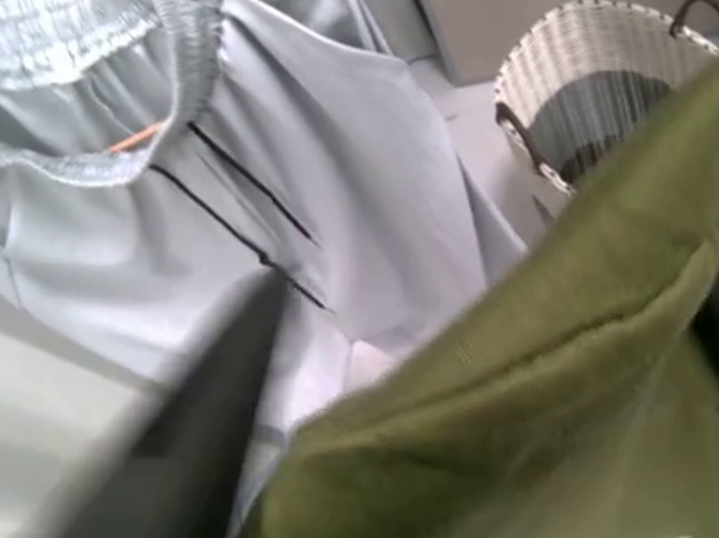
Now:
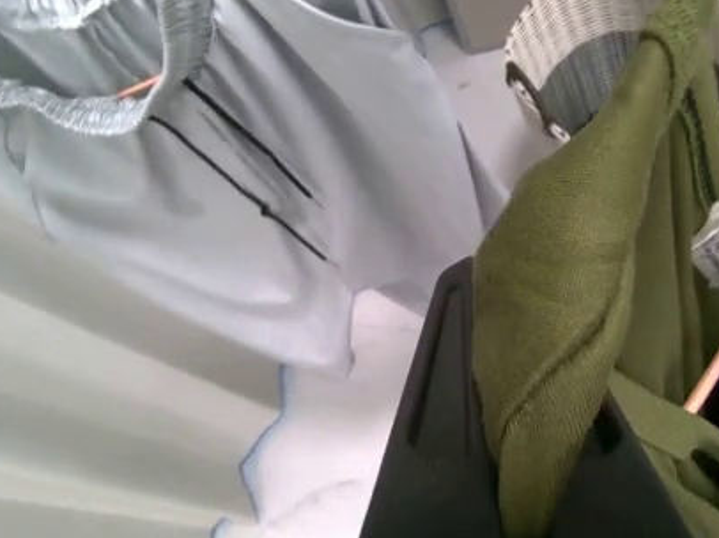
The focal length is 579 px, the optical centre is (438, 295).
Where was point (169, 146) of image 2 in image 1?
[161, 199]
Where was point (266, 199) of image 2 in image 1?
[264, 245]
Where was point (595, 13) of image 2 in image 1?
[583, 53]
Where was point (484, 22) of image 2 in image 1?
[472, 56]
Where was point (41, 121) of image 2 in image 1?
[31, 182]
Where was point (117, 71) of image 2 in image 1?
[111, 125]
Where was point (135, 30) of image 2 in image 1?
[132, 82]
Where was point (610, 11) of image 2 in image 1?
[597, 52]
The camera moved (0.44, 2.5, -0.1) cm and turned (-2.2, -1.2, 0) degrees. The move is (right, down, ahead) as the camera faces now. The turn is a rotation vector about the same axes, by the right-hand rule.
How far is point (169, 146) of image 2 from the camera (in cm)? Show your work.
In image 1: (161, 199)
Lens distortion: small
Corrected for the turn = (161, 199) rotated by (2.2, 1.2, 0) degrees = (174, 177)
Parallax in y = 177 - 146 = 31 px
Pixels from centre = 177 - 295 = -118 px
Depth = (focal length * move down - pixels from centre * move ahead) / parallax = (579 * 2.5 - (-118) * (-0.1)) / 31 = (1447.5 - 11.8) / 31 = 1435.7 / 31 = 46.3 cm
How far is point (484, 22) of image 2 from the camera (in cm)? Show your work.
In image 1: (472, 56)
Lens distortion: small
Corrected for the turn = (472, 56) rotated by (2.2, 1.2, 0) degrees = (485, 29)
Parallax in y = 29 - 22 = 7 px, too small to triangulate
Estimated depth: about 169.9 cm
